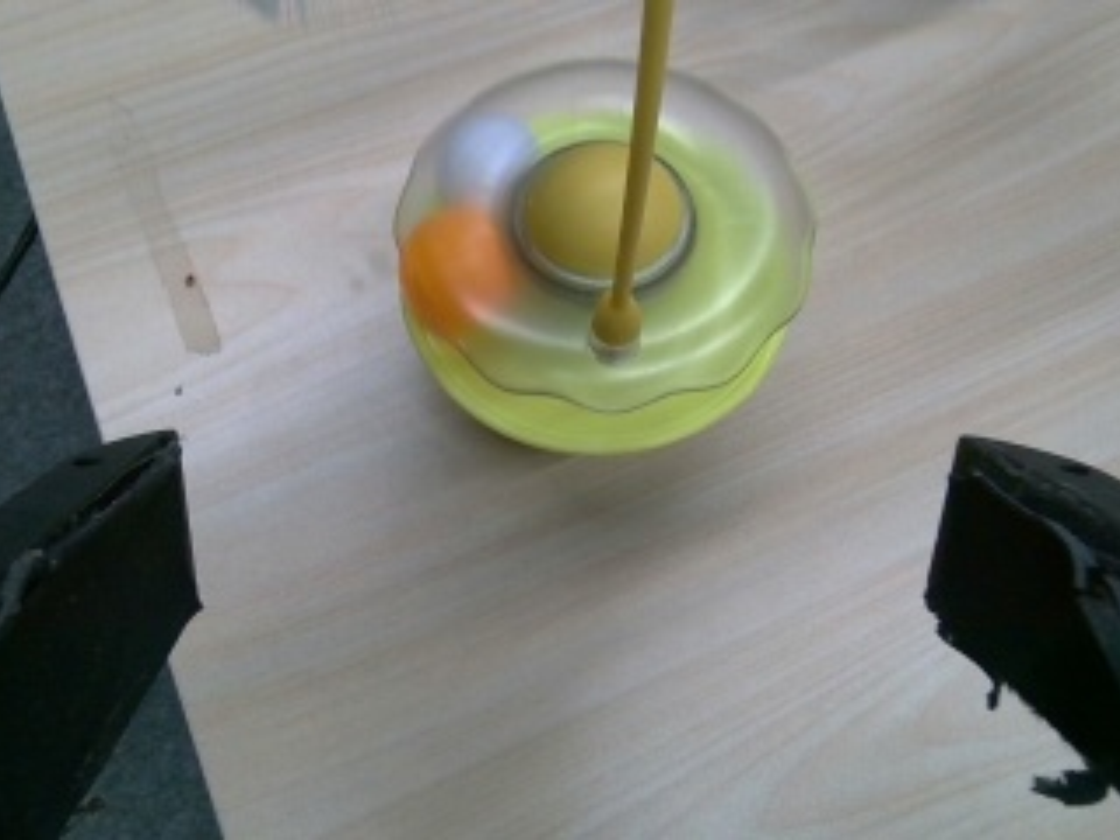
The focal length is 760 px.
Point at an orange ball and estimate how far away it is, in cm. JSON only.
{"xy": [453, 267], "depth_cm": 15.3}
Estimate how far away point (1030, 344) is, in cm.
20.9
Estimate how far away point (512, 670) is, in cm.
18.3
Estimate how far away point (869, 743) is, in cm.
18.0
